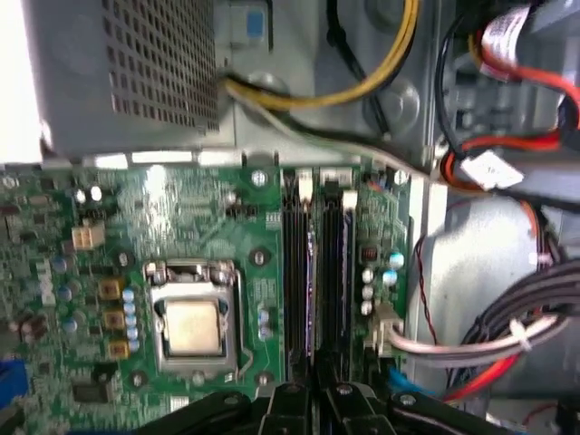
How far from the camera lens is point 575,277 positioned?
0.134 meters

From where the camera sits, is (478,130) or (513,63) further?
(478,130)

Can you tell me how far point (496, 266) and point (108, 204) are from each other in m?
0.226

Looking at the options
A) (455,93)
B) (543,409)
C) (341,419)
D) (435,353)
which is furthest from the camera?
(543,409)

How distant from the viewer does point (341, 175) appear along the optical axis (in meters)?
0.187

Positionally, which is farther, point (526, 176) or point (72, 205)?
point (72, 205)

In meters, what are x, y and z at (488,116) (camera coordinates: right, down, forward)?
(0.103, -0.055, 0.185)

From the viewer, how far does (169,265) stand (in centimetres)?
19.7

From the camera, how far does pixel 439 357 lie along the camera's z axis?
0.159 m

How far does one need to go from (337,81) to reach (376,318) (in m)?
0.126

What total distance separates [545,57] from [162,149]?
0.628 feet

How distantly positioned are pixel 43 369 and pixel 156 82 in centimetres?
21.0

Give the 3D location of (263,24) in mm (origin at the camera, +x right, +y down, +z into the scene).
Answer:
(-13, -101, 182)

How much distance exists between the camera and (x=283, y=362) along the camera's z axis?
208mm

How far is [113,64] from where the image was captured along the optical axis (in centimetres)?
6.4

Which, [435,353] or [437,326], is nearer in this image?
[435,353]

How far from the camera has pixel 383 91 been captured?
0.619 feet

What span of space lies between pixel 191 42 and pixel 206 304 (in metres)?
0.133

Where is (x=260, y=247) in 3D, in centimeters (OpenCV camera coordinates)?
(-1.5, 1.4, 19.6)

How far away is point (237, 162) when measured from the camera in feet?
0.643

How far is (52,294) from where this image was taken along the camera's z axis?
0.668 ft

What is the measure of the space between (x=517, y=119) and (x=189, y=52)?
167mm

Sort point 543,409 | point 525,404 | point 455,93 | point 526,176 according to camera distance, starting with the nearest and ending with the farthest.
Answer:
point 526,176, point 455,93, point 543,409, point 525,404
